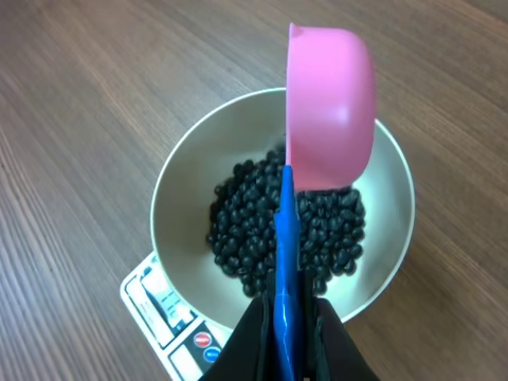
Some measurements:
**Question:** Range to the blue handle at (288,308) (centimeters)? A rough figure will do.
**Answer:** 8 centimeters.

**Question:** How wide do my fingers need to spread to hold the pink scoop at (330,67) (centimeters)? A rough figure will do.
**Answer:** 4 centimeters.

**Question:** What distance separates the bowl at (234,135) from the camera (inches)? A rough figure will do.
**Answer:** 11 inches.

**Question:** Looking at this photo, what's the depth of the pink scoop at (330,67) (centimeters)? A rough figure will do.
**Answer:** 13 centimeters.

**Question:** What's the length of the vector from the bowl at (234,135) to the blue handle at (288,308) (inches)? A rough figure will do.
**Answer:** 8 inches.

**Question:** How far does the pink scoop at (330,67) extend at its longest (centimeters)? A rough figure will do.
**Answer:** 7 centimeters.

